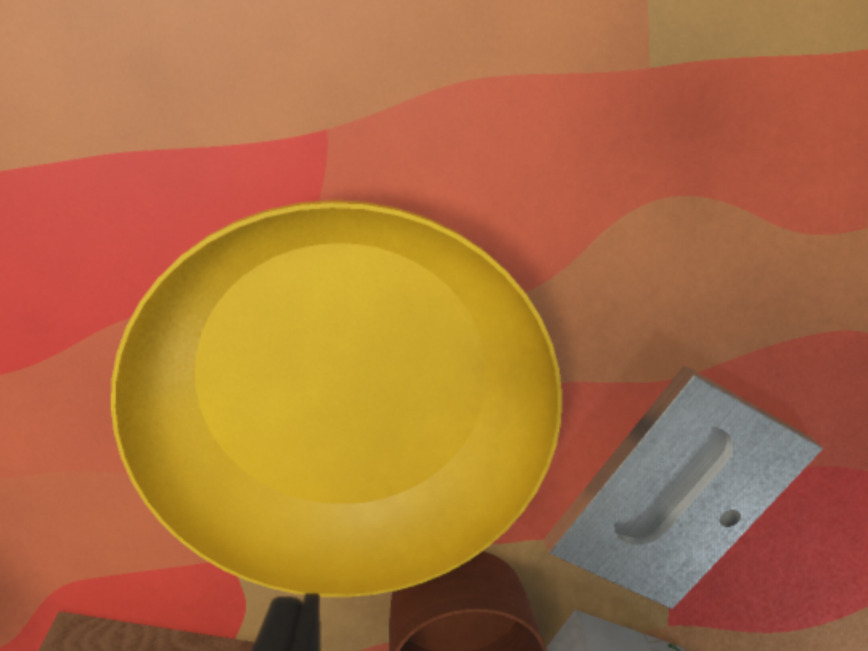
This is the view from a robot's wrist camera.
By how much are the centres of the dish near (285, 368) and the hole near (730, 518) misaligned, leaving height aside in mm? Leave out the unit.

152

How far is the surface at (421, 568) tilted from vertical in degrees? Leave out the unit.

8

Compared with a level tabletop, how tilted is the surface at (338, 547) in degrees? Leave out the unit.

53

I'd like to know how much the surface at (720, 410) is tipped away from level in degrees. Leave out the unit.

0

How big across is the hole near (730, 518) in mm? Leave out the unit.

8

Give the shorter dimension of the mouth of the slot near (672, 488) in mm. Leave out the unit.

21

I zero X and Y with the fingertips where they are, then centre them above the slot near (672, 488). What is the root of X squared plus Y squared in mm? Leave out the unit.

103

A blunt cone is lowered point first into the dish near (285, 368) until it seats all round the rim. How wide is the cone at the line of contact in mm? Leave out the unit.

130

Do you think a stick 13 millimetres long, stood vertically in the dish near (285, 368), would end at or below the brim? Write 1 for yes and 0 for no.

1

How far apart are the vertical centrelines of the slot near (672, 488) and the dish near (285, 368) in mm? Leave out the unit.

124

